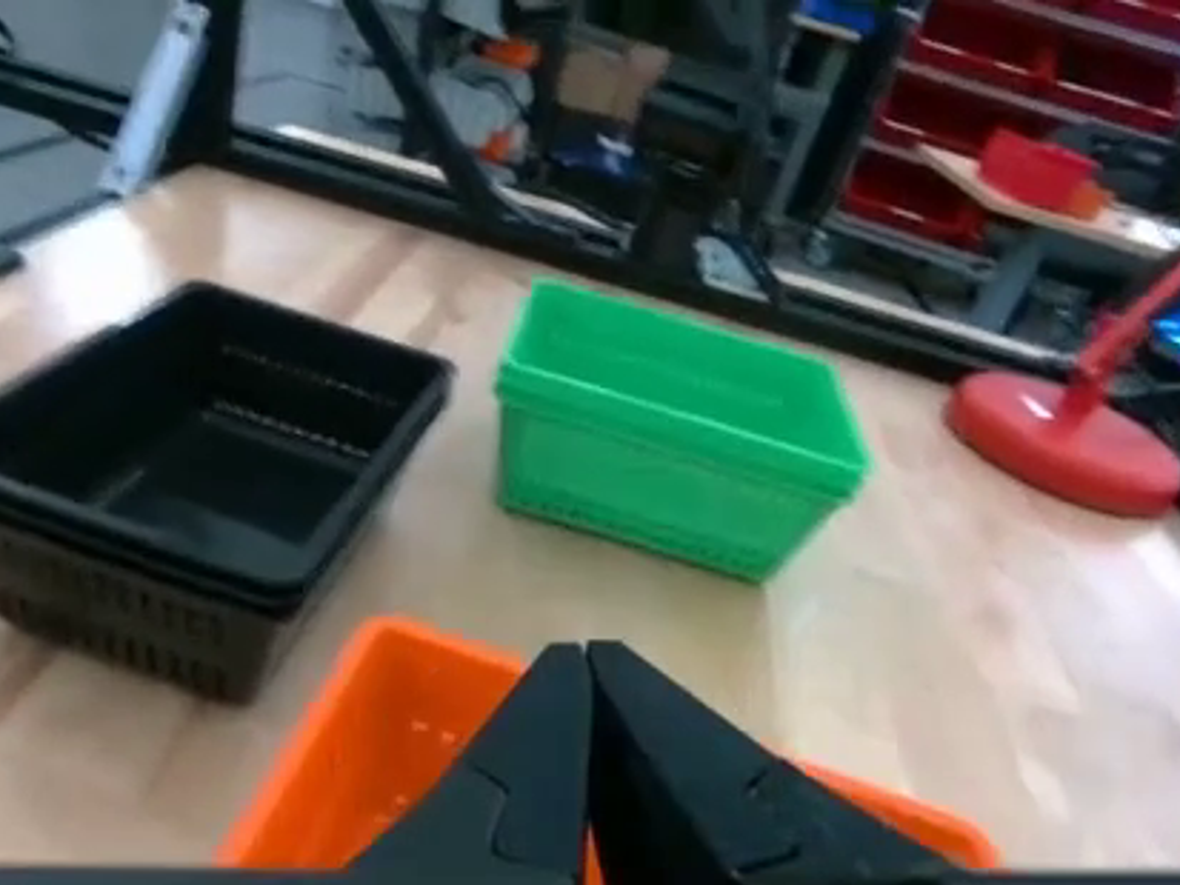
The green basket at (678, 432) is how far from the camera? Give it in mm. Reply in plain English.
354 mm.

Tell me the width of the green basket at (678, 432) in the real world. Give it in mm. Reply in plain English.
142 mm, roughly.

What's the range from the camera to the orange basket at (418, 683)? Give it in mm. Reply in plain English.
It's 221 mm away.

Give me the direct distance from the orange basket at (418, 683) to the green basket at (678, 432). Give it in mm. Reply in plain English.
I'd say 176 mm.

